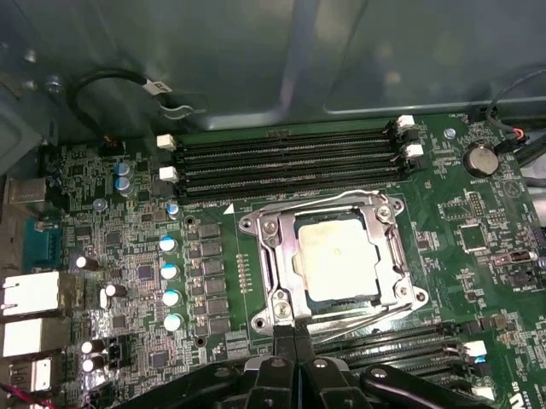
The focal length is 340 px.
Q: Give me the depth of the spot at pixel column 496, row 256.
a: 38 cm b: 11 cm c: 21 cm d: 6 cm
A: c
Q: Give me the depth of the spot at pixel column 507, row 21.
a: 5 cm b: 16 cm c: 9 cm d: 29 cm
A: b
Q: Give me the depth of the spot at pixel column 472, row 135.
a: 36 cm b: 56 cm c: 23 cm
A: c
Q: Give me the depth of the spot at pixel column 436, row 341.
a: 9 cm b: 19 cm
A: b
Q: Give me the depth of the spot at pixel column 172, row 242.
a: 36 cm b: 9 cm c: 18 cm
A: c
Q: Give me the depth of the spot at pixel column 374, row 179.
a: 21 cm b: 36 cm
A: a
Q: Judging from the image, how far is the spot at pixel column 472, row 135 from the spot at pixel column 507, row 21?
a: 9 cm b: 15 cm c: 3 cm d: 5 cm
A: a
